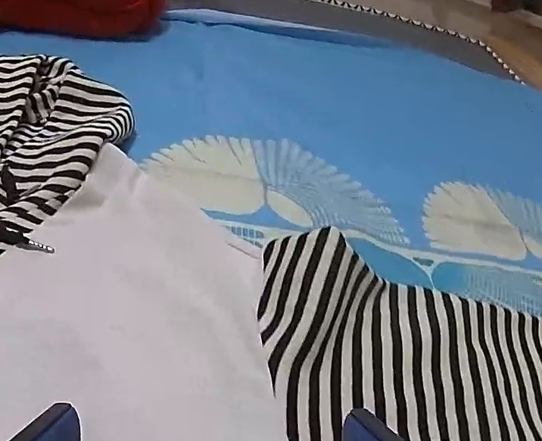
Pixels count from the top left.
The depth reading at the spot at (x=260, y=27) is 100.7cm.
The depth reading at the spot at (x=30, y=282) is 37.3cm.
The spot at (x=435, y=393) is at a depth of 38.1cm.
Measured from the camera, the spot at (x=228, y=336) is 37.6cm away.
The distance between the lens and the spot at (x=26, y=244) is 40.5cm.
